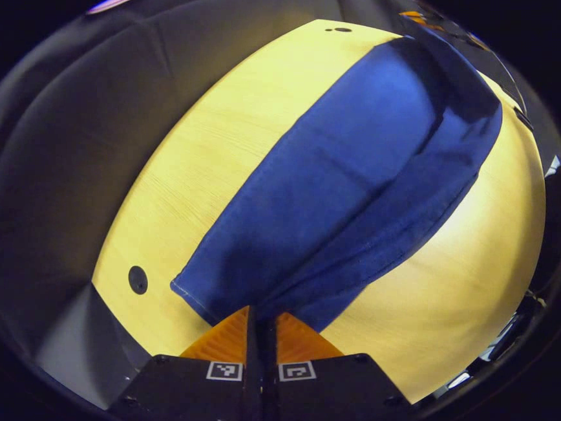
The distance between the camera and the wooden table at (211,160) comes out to 28.1 centimeters.
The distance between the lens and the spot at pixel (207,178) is 27.4 centimeters.
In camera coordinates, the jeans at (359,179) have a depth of 22.7 centimeters.
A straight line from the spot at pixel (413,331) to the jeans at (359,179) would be 22.3 centimeters long.
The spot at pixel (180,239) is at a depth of 25.8 centimeters.
